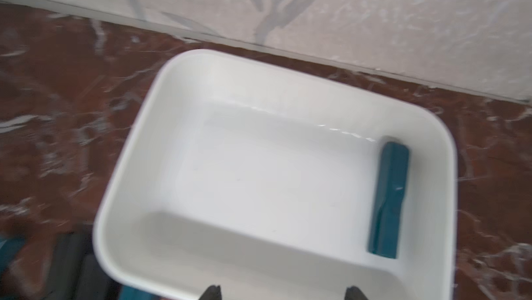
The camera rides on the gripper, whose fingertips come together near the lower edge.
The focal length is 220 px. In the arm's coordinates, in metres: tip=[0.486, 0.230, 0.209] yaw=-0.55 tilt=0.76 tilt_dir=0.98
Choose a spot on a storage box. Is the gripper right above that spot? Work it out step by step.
Storage box: pixel (262, 175)
Where the gripper would land: (275, 260)
Error right in the picture ≈ -0.020 m
Error up in the picture ≈ 0.103 m
Picture right, in the arm's axes = (cos(yaw), sin(yaw)) = (cos(-0.55), sin(-0.55)) = (0.853, -0.523)
Picture up, in the arm's axes = (-sin(yaw), cos(yaw)) = (0.523, 0.853)
Move = error right · picture right + error up · picture up = -0.020 · (0.853, -0.523) + 0.103 · (0.523, 0.853) = (0.037, 0.098) m
Goal = tip + move = (0.486, 0.230) + (0.037, 0.098) = (0.523, 0.328) m
Length of the move = √(0.037² + 0.098²) = 0.105 m
Lined up (within 0.02 m)? 0.105 ≥ 0.02, so no
